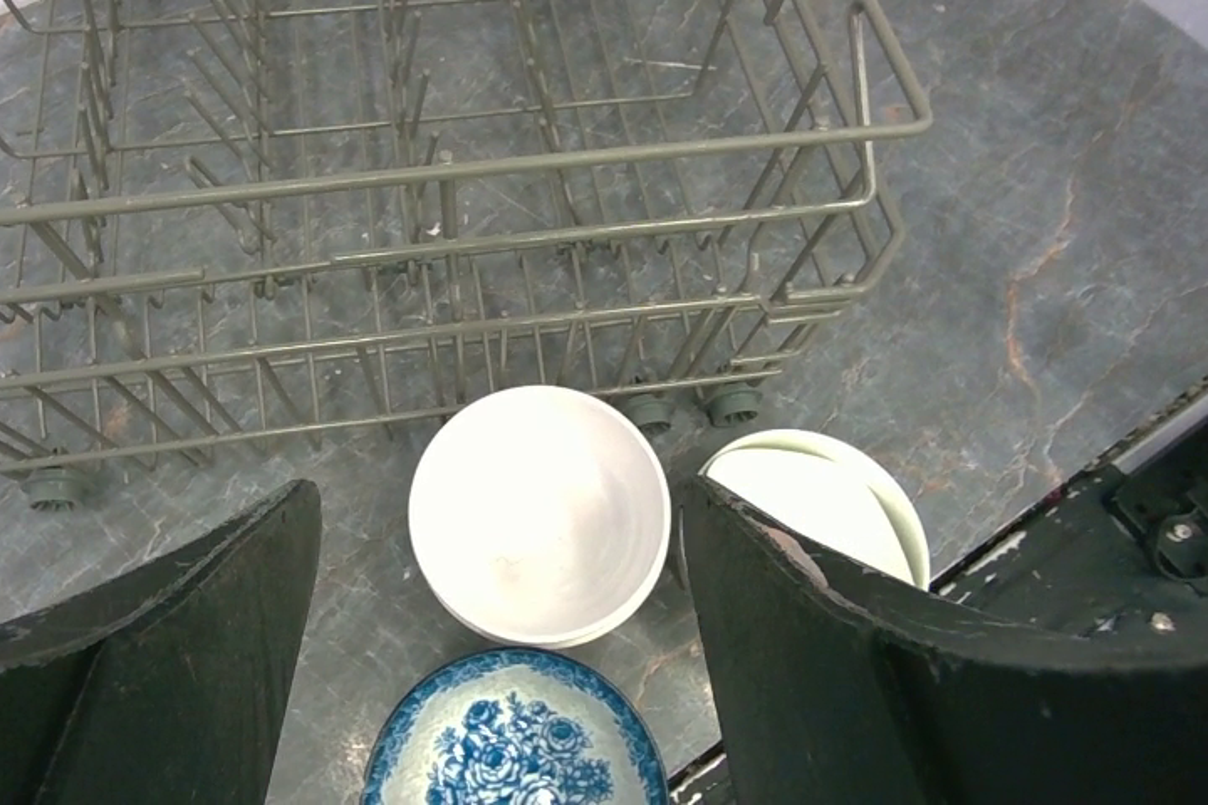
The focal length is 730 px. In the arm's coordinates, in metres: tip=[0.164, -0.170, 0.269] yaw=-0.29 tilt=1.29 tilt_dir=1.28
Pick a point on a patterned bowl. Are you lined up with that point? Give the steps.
Patterned bowl: at (514, 730)
Where the gripper would land, going straight down: (501, 608)
Gap right in the image ≈ 0.006 m
Gap up in the image ≈ -0.047 m
Image right, in the arm's axes = (cos(yaw), sin(yaw)) = (cos(-0.29), sin(-0.29)) = (0.958, -0.286)
Image up, in the arm's axes = (-sin(yaw), cos(yaw)) = (0.286, 0.958)
Move = gap right × image right + gap up × image up = 0.006 × (0.958, -0.286) + (-0.047) × (0.286, 0.958) = (-0.008, -0.047) m
New position = tip + move = (0.164, -0.170) + (-0.008, -0.047) = (0.156, -0.217) m
Distance to move = √((-0.008)² + (-0.047)²) = 0.048 m
Lined up (within 0.02 m)? 0.048 ≥ 0.02, so no
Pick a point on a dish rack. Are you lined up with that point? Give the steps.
Dish rack: at (356, 213)
Where the gripper would land, going straight down: (501, 608)
Gap right in the image ≈ -0.099 m
Gap up in the image ≈ 0.272 m
Image right, in the arm's axes = (cos(yaw), sin(yaw)) = (cos(-0.29), sin(-0.29)) = (0.958, -0.286)
Image up, in the arm's axes = (-sin(yaw), cos(yaw)) = (0.286, 0.958)
Move = gap right × image right + gap up × image up = -0.099 × (0.958, -0.286) + 0.272 × (0.286, 0.958) = (-0.017, 0.289) m
New position = tip + move = (0.164, -0.170) + (-0.017, 0.289) = (0.147, 0.119) m
Distance to move = √((-0.017)² + 0.289²) = 0.289 m
Lined up (within 0.02 m)? 0.289 ≥ 0.02, so no
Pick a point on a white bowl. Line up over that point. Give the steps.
White bowl: at (539, 498)
Where the gripper would land, going straight down: (501, 608)
Gap right in the image ≈ 0.018 m
Gap up in the image ≈ 0.055 m
Image right, in the arm's axes = (cos(yaw), sin(yaw)) = (cos(-0.29), sin(-0.29)) = (0.958, -0.286)
Image up, in the arm's axes = (-sin(yaw), cos(yaw)) = (0.286, 0.958)
Move = gap right × image right + gap up × image up = 0.018 × (0.958, -0.286) + 0.055 × (0.286, 0.958) = (0.033, 0.048) m
New position = tip + move = (0.164, -0.170) + (0.033, 0.048) = (0.197, -0.122) m
Distance to move = √(0.033² + 0.048²) = 0.058 m
Already lined up (within 0.02 m)? 0.058 ≥ 0.02, so no
